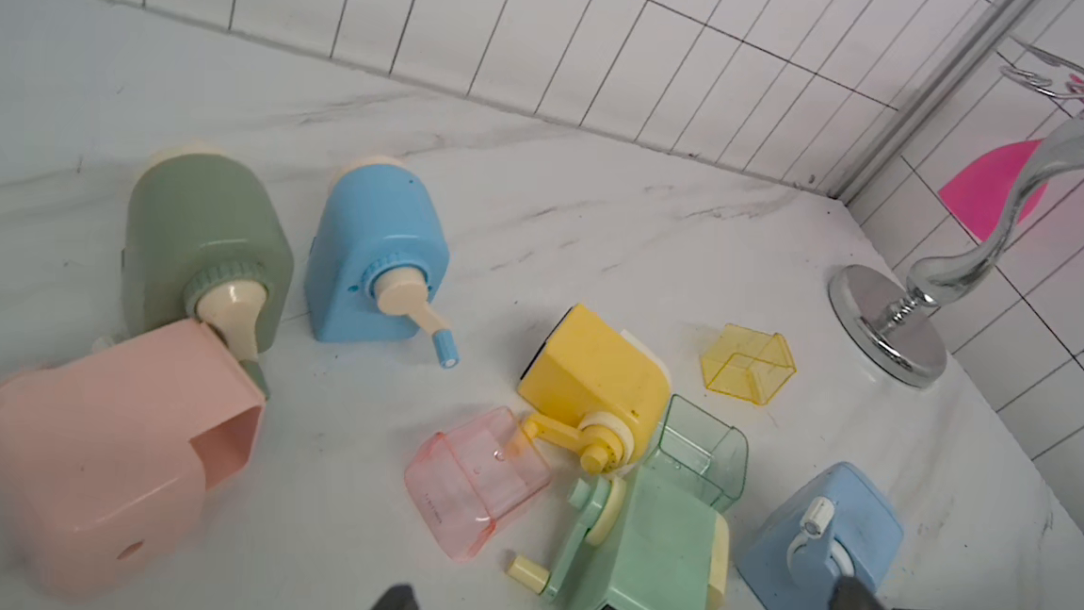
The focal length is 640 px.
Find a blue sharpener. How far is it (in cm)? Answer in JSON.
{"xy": [380, 256], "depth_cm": 31.9}
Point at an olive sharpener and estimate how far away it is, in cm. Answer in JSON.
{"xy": [204, 237], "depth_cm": 26.5}
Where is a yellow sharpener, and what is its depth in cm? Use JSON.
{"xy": [594, 382], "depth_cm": 37.1}
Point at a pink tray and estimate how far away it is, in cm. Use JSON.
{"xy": [474, 482], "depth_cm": 31.5}
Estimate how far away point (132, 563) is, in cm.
23.6
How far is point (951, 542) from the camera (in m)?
0.525
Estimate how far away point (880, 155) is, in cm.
91.2
